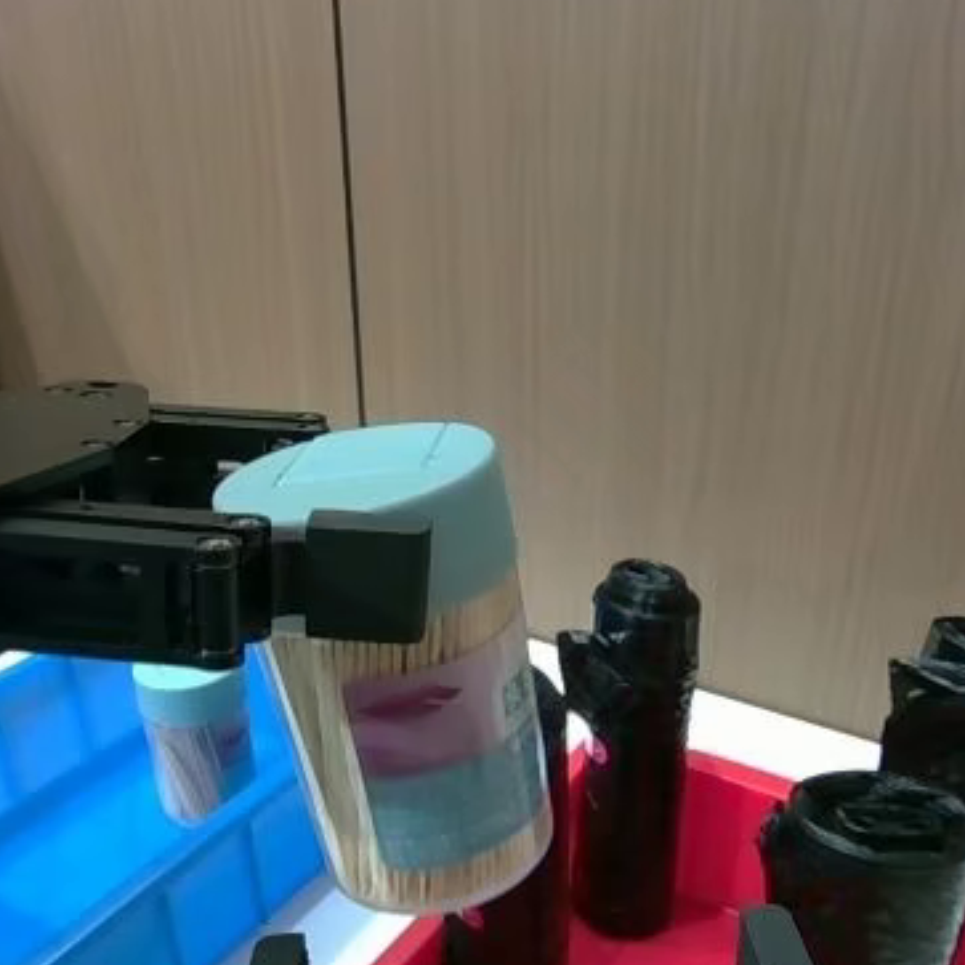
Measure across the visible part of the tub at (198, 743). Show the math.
True size ~ 4.5 cm
Edge pixels: (150, 745), (247, 730)
Size in the image = sqrt((247 - 150)**2 + (745 - 730)**2) = 98 px
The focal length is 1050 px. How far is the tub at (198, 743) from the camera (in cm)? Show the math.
Depth = focal length * true size / size in the image = 1050 * 4.5 / 98 = 48.2 cm
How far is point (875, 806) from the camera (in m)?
0.27
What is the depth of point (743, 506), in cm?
57.5
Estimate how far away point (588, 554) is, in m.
0.64
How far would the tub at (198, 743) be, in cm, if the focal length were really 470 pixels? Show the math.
Depth = focal length * true size / size in the image = 470 * 4.5 / 98 = 21.6 cm
